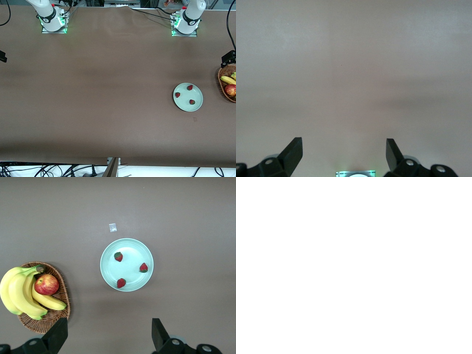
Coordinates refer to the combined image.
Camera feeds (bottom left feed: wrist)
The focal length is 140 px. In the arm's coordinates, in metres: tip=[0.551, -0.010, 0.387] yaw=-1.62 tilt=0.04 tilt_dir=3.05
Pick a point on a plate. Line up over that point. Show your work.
Plate: at (110, 274)
Going straight down, the gripper lands at: (116, 270)
Gap right in the image ~ -0.024 m
Gap up in the image ~ -0.010 m
Image right, in the arm's axes = (cos(yaw), sin(yaw)) = (cos(-1.62), sin(-1.62)) = (-0.049, -0.999)
Image up, in the arm's axes = (-sin(yaw), cos(yaw)) = (0.999, -0.049)
Move = gap right * image right + gap up * image up = -0.024 * (-0.049, -0.999) + (-0.010) * (0.999, -0.049) = (-0.009, 0.024) m
New position = tip + move = (0.551, -0.010) + (-0.009, 0.024) = (0.542, 0.014) m
Distance to move = sqrt((-0.009)**2 + 0.024**2) = 0.026 m
Lined up to begin with (within 0.02 m)? 0.026 >= 0.02, so no
